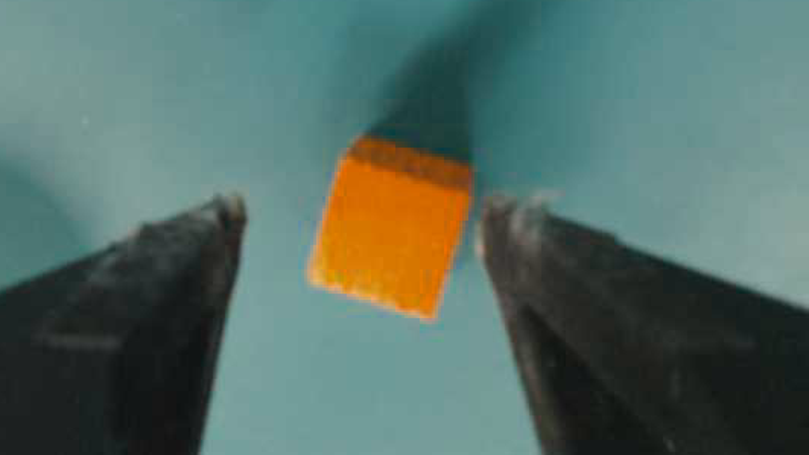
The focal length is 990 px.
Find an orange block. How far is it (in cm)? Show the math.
Position in the image: (361, 254)
Edges: (327, 205), (458, 246)
Size in the image = √((458 - 327)² + (246 - 205)²) = 137 px
Real size ≈ 2.1 cm
Distance from the camera = focal length · real size / size in the image = 990 · 2.1 / 137 = 15.2 cm
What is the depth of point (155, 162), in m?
0.187
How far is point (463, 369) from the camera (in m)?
0.187
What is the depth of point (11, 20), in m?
0.186
